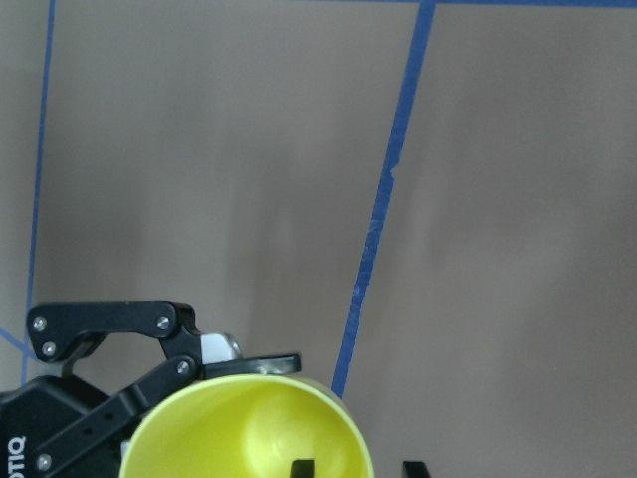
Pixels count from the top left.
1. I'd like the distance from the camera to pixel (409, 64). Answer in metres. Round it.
around 0.28 m
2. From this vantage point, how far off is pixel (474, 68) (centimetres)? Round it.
around 26 cm
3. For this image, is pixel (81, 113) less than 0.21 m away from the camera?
no
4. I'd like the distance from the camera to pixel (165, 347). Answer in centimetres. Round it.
around 18 cm
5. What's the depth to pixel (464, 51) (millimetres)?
around 260 mm
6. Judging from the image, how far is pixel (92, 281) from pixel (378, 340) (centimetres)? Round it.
around 31 cm
